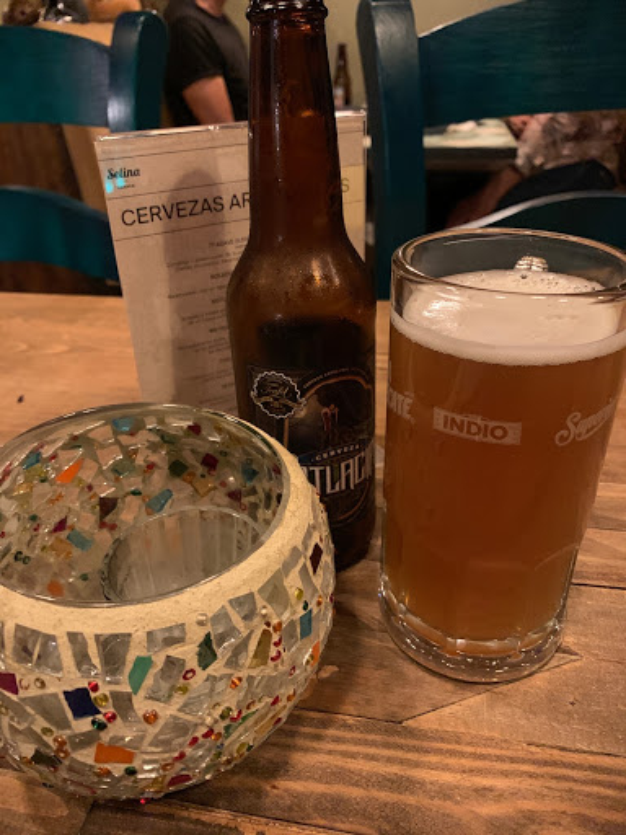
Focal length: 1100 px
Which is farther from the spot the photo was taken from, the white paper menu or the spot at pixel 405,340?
The white paper menu

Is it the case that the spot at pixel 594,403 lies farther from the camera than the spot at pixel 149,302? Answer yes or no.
No

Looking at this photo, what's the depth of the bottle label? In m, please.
0.616 metres

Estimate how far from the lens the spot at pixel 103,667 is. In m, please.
0.458 metres

